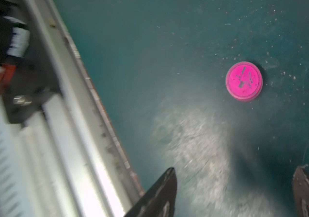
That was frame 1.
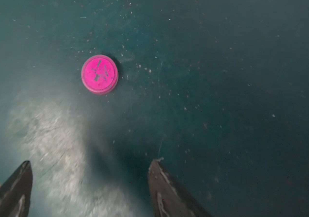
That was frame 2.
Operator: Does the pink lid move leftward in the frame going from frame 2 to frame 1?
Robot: no
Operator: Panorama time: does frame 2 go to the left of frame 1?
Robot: no
